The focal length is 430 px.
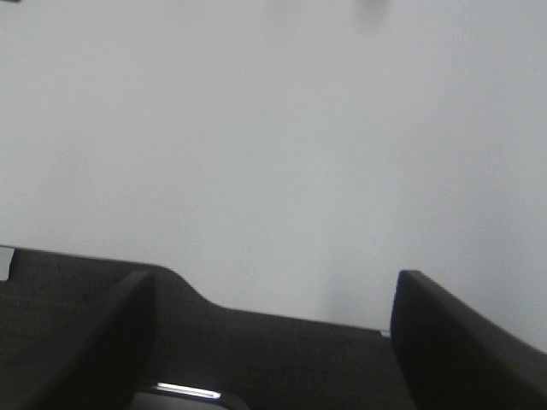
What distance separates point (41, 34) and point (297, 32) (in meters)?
0.230

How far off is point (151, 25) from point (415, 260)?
0.989ft

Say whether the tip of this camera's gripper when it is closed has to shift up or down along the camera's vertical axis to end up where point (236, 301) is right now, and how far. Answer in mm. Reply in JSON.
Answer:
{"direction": "down", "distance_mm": 48}

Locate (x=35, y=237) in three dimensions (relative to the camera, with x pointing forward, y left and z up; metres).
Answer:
(0.326, 0.180, -0.035)

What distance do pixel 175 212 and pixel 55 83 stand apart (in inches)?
6.34

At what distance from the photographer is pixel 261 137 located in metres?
0.349

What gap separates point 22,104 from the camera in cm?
36.5

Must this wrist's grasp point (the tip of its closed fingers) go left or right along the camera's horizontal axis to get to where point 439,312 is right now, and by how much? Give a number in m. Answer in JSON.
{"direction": "right", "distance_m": 0.036}

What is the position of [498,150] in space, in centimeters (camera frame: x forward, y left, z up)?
(33.7, -17.6, 3.1)

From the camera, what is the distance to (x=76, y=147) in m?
0.350

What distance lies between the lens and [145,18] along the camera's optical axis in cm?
39.0

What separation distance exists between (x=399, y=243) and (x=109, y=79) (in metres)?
0.275

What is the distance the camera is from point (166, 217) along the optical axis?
329mm

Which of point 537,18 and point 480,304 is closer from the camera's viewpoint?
point 480,304

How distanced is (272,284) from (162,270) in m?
0.081

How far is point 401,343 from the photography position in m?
0.114

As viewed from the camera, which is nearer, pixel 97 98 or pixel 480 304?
pixel 480 304

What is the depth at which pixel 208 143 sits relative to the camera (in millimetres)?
349

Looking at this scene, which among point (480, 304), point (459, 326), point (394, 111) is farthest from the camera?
point (394, 111)

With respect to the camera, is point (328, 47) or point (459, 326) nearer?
point (459, 326)

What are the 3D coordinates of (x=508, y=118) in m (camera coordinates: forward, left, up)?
(0.346, -0.188, 0.058)

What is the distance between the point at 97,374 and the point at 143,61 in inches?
13.27

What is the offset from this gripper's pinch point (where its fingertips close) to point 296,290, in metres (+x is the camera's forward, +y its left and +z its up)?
(0.187, -0.016, -0.041)

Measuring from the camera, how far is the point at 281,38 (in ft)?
1.244

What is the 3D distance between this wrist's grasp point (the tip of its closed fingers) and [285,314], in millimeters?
192

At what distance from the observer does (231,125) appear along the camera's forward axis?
0.353 meters

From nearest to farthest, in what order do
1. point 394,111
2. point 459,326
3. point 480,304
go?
point 459,326 → point 480,304 → point 394,111
